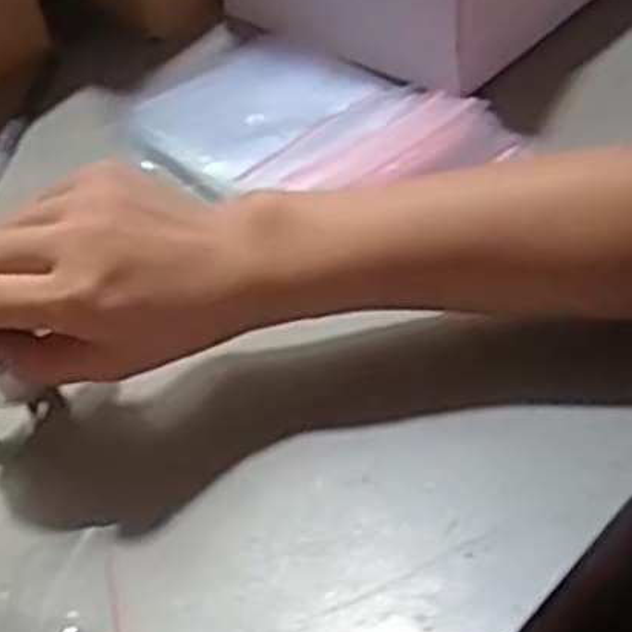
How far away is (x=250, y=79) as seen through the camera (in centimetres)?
67.9

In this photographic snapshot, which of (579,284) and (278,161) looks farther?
(278,161)

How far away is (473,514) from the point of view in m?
0.442

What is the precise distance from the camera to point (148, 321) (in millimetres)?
438

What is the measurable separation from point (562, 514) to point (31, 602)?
215 mm

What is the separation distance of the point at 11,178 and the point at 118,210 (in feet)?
0.735

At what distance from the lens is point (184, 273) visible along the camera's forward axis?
1.448 feet

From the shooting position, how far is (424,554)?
1.417ft

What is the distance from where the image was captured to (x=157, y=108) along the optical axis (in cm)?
66.6

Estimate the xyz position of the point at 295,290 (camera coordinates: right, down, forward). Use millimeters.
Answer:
(-9, -10, 464)

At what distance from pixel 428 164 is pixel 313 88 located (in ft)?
0.407

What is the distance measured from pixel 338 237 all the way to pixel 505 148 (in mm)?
187

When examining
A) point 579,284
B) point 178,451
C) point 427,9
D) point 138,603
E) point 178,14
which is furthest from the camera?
point 178,14

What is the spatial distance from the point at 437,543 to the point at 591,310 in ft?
0.424

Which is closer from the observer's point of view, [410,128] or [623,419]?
[623,419]

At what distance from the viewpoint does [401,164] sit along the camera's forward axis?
1.867 ft

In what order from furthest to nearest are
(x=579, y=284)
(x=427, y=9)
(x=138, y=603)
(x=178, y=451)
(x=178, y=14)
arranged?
(x=178, y=14)
(x=427, y=9)
(x=178, y=451)
(x=579, y=284)
(x=138, y=603)

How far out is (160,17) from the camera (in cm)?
72.4

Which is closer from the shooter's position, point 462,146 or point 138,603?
point 138,603

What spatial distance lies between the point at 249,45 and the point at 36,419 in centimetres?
31.2

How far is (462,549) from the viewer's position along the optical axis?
433 mm

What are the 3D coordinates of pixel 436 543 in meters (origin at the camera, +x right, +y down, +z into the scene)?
(0.049, 0.092, 0.435)

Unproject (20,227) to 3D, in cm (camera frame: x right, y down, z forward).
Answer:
(-11.6, -3.4, 43.7)
